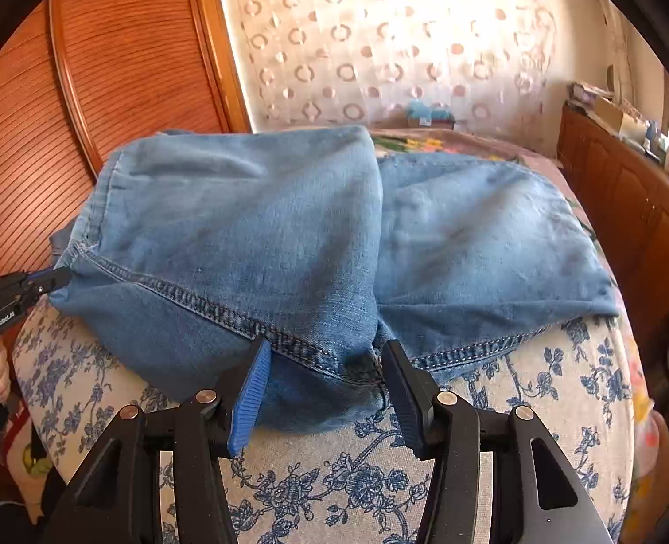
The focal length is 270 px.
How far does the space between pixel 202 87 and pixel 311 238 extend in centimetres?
125.6

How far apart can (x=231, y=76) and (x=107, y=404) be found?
92.15 inches

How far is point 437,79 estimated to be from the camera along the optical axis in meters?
1.409

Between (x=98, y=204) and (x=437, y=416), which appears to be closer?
(x=437, y=416)

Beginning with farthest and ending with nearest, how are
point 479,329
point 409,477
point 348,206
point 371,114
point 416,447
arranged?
point 371,114
point 348,206
point 479,329
point 409,477
point 416,447

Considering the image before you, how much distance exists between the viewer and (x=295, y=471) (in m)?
0.104

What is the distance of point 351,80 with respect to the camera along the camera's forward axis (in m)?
1.582

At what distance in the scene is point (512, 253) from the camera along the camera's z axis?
16.3cm

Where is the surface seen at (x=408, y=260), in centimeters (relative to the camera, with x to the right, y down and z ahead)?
(4.8, -0.7, 17.2)

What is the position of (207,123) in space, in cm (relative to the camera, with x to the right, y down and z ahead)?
(-57.4, -67.9, 101.2)

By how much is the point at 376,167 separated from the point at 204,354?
18.9cm

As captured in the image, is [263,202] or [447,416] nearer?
[447,416]

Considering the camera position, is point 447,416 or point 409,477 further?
point 409,477

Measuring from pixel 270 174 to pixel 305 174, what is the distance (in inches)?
1.66

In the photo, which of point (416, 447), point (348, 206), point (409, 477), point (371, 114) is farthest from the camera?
point (371, 114)

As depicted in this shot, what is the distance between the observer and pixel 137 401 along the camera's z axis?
133 millimetres

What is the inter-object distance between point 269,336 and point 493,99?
2.029 meters

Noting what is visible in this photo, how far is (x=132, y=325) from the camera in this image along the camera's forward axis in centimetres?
13.5

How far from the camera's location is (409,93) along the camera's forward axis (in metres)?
1.551

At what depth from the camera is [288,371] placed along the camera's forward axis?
11.2 centimetres

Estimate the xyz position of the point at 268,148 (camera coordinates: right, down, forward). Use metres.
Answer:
(-0.065, -0.123, 0.247)

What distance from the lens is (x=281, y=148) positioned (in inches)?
9.61

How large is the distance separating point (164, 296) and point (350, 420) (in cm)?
12.4
